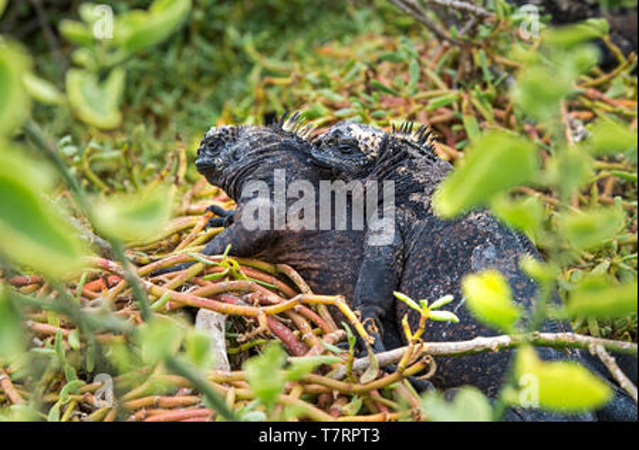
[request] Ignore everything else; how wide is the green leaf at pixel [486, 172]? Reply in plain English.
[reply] It measures about 2.0 centimetres.
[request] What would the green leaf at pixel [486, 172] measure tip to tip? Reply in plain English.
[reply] Best guess, 4.2 centimetres.
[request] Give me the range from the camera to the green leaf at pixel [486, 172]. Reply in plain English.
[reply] Looks like 40.3 centimetres.
